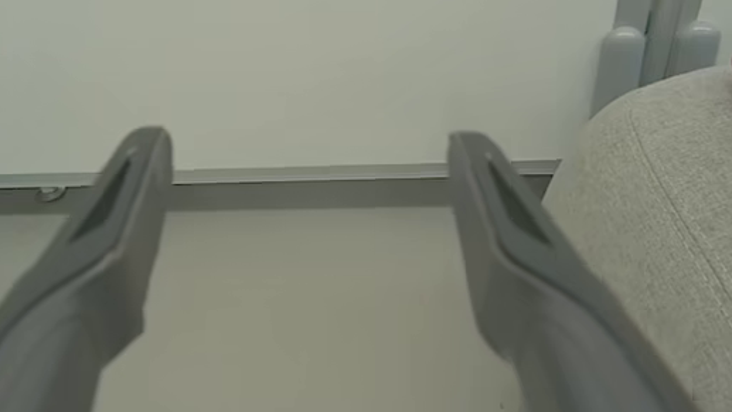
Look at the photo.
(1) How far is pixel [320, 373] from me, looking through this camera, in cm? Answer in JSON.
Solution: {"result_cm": 70}
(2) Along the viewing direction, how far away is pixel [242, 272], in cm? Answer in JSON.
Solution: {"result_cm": 81}
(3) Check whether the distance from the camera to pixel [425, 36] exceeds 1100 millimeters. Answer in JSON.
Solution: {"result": false}
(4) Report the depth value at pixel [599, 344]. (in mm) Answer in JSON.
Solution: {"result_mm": 79}
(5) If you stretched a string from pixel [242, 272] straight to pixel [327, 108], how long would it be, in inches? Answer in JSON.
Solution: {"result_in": 9}
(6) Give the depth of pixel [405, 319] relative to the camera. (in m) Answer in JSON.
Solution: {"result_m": 0.75}
